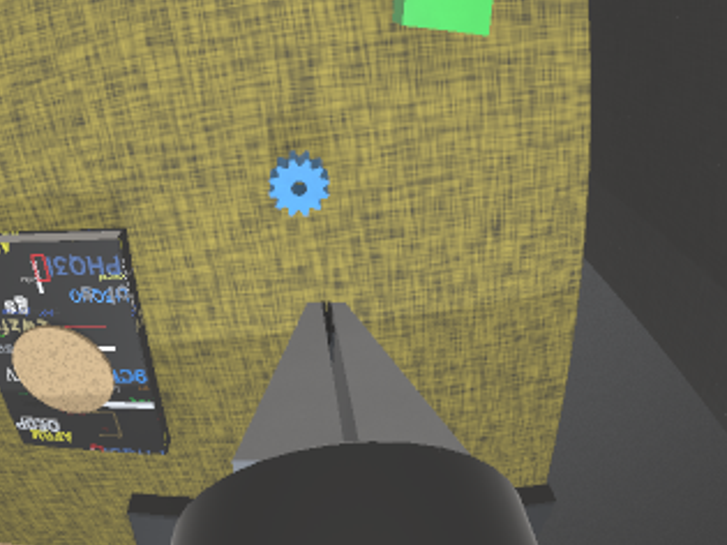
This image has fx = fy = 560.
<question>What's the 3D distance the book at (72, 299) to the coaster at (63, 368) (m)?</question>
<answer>roughly 0.068 metres</answer>
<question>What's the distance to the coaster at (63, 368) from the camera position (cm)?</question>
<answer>39.9 centimetres or so.</answer>
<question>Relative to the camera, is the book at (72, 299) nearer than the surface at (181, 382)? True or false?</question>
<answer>True.</answer>
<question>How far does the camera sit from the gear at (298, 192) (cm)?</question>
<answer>I'd say 35.8 centimetres.</answer>
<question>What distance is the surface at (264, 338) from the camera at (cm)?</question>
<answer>It's roughly 42.9 centimetres from the lens.</answer>
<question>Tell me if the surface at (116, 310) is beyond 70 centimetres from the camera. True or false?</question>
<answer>False.</answer>
